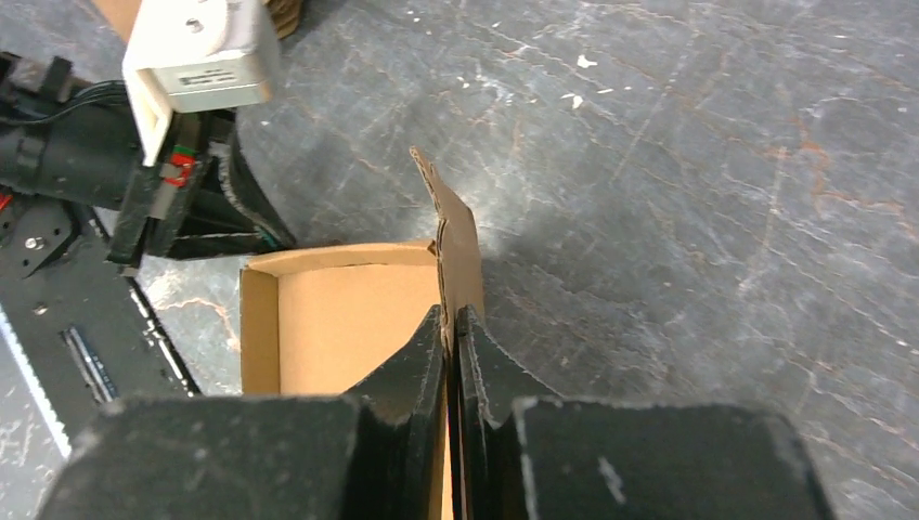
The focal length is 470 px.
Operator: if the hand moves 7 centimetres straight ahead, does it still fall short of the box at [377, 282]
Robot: yep
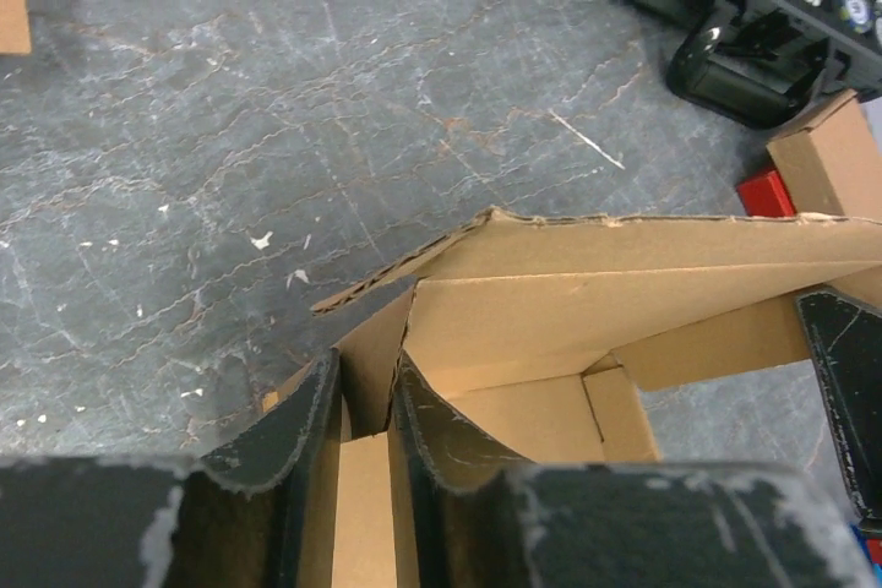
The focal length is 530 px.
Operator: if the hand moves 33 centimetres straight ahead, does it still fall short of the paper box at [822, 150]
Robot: nope
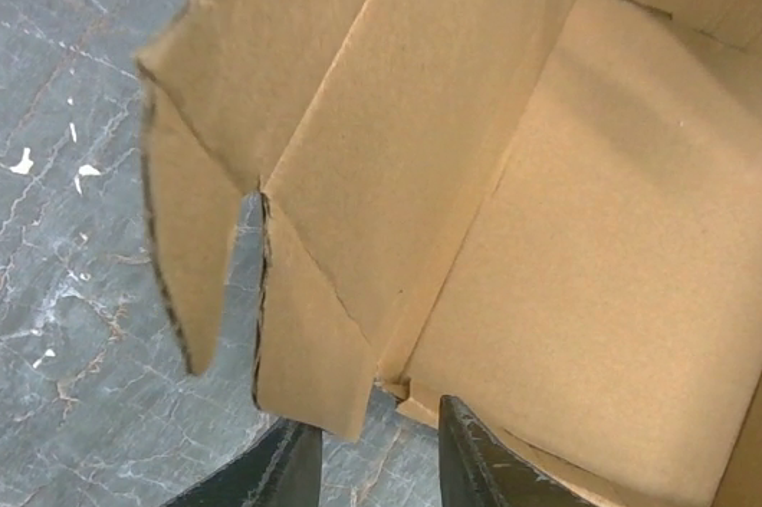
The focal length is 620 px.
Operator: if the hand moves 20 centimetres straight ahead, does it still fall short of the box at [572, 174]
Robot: nope
